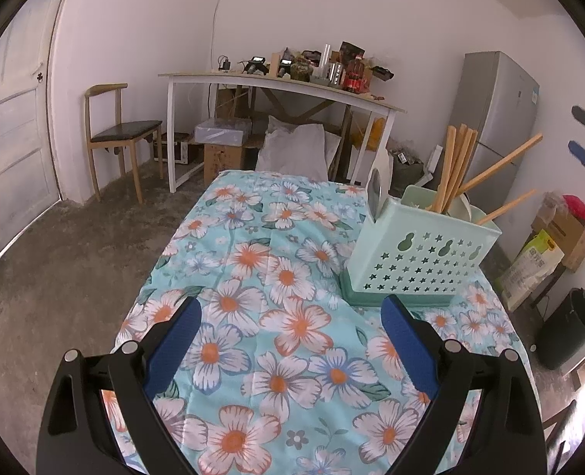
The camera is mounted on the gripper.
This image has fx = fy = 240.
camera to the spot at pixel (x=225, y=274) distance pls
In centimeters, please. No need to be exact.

Around 26 centimeters

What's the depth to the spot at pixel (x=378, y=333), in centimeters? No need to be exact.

Around 23 centimeters

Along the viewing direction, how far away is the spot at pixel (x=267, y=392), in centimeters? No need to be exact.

Around 17 centimeters

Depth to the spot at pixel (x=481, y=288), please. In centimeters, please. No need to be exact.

Around 33 centimeters

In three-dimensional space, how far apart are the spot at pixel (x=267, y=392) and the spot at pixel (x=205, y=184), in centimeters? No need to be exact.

Around 140 centimeters

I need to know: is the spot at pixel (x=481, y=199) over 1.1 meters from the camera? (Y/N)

Y

